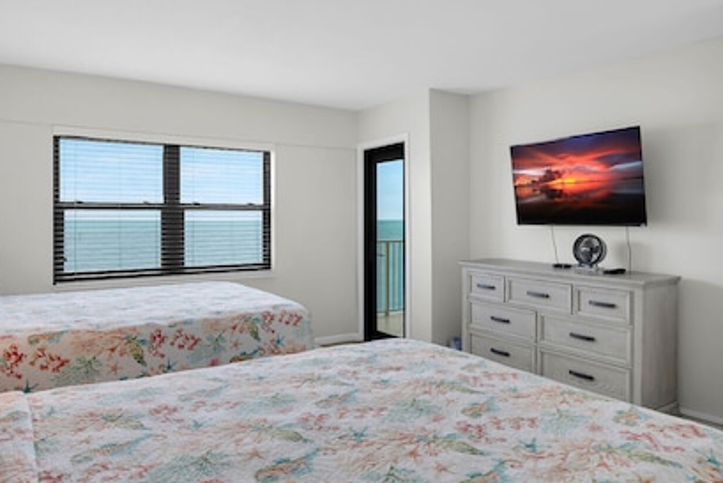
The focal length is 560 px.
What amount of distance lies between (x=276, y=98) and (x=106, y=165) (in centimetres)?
154

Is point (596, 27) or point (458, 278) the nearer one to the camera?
point (596, 27)

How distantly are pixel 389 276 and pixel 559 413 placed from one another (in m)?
4.09

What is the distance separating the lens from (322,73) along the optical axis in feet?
13.8

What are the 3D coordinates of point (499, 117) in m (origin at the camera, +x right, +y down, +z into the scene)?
(1.19, -1.06, 4.71)

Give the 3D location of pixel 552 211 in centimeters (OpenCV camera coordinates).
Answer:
(143, -23, 414)

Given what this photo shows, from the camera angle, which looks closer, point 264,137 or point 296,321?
point 296,321

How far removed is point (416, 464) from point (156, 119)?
411 centimetres

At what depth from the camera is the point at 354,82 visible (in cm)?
447

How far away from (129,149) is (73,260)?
99 centimetres

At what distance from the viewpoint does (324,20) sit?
3.08m

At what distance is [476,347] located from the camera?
4423mm

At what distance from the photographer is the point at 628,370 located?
3366 millimetres

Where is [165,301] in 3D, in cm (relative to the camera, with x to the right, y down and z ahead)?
(-121, 37, 356)

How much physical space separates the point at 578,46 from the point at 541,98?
0.86 metres

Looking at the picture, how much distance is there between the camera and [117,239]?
15.4ft

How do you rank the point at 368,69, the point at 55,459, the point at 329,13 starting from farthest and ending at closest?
1. the point at 368,69
2. the point at 329,13
3. the point at 55,459

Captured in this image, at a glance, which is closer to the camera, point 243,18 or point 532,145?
point 243,18

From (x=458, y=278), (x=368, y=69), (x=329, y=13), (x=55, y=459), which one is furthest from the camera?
(x=458, y=278)

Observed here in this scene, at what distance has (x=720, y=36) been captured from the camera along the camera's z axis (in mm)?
3207

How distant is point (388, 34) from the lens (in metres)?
3.31

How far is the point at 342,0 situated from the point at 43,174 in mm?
2795

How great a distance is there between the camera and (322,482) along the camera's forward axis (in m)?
1.24
